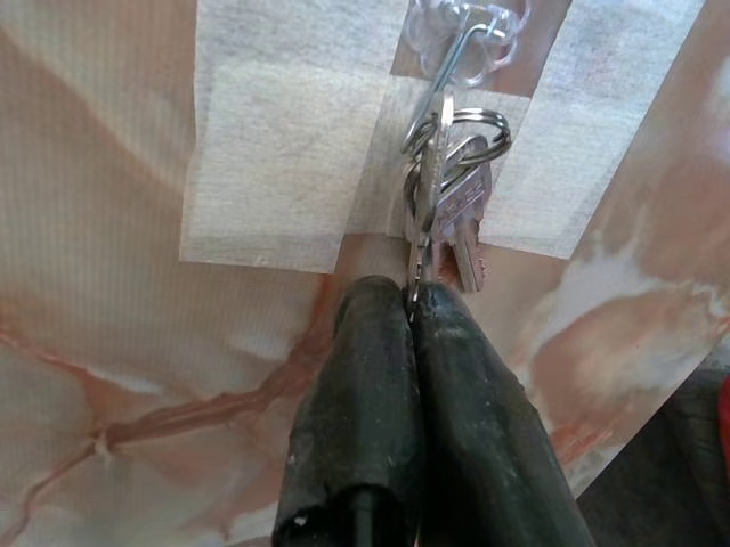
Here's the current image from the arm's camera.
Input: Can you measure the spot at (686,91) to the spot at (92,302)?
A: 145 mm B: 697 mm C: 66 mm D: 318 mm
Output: A
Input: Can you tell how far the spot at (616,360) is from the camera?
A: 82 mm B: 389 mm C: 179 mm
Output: C
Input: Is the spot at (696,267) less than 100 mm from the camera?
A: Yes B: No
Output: B
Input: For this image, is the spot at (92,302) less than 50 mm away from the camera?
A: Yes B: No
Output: B
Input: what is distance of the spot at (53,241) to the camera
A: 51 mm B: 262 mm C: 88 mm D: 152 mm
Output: C
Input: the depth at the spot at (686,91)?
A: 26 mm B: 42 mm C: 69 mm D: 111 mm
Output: D
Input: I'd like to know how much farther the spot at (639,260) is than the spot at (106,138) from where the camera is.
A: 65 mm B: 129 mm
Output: A
